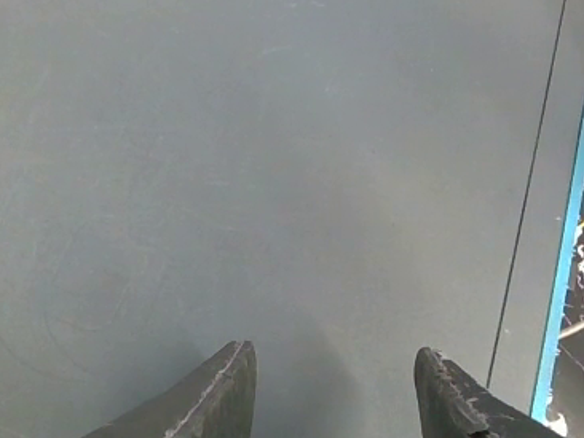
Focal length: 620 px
distance camera to point (123,349) - 175 mm
distance camera to point (50,102) - 200 mm
distance camera to point (45,324) - 174 mm
distance camera to point (53,408) - 167 mm
distance camera to point (157,86) - 208 mm
distance camera to point (123,160) - 196 mm
point-to-point distance point (157,86)–point (123,160) - 28 mm
point (498,72) depth estimate - 231 mm
